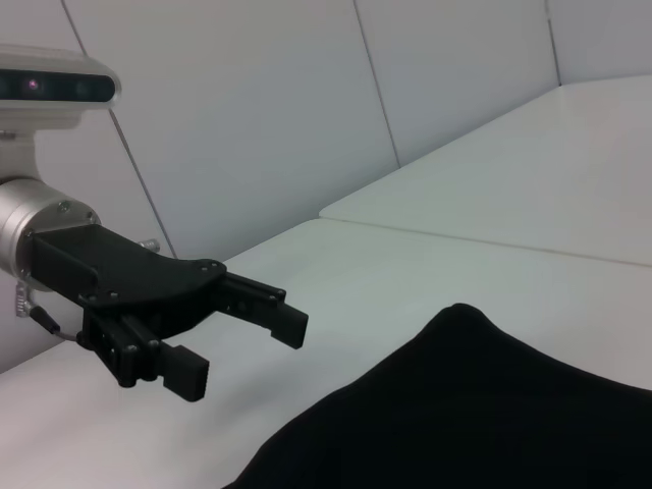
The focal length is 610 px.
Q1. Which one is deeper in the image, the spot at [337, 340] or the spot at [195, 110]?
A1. spot at [195, 110]

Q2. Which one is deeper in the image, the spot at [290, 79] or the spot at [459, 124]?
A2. spot at [459, 124]

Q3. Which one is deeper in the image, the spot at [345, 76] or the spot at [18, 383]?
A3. spot at [345, 76]

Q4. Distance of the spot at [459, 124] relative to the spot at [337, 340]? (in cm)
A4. 67.3

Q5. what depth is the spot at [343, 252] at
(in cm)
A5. 72.9

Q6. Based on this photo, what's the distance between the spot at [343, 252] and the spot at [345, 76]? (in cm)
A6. 34.8

